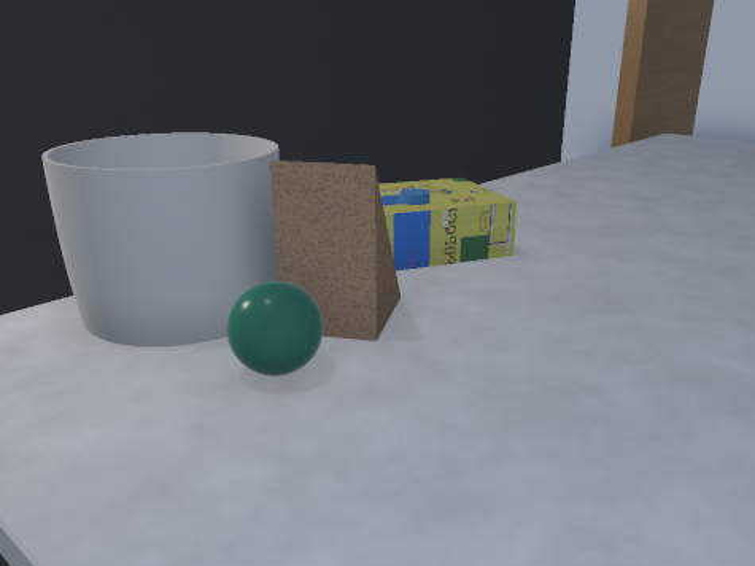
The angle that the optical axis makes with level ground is 21°.
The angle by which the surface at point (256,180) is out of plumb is 0°.
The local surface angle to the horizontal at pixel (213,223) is 89°.
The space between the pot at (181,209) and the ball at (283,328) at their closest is 4 cm.
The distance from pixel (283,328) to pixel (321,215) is 10 cm.
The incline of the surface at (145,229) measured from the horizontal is 89°.
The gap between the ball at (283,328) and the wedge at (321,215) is 3 cm.
